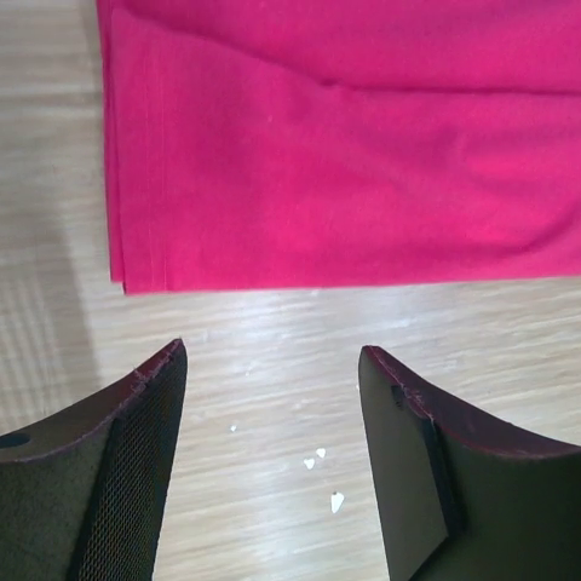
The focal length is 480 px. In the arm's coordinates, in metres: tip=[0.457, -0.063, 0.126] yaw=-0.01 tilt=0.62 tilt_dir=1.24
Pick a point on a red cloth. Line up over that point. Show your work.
Red cloth: at (298, 142)
Going straight down, the gripper lands at: (233, 268)
Gap right in the image ≈ 0.033 m
Gap up in the image ≈ 0.063 m
Image right, in the arm's axes = (cos(yaw), sin(yaw)) = (cos(-0.01), sin(-0.01)) = (1.000, -0.010)
Image up, in the arm's axes = (-sin(yaw), cos(yaw)) = (0.010, 1.000)
Move = gap right × image right + gap up × image up = 0.033 × (1.000, -0.010) + 0.063 × (0.010, 1.000) = (0.034, 0.063) m
Target = tip + move = (0.457, -0.063) + (0.034, 0.063) = (0.491, 0.000) m
Distance to move = √(0.034² + 0.063²) = 0.072 m
Lined up before moving (within 0.02 m)? 0.072 ≥ 0.02, so no
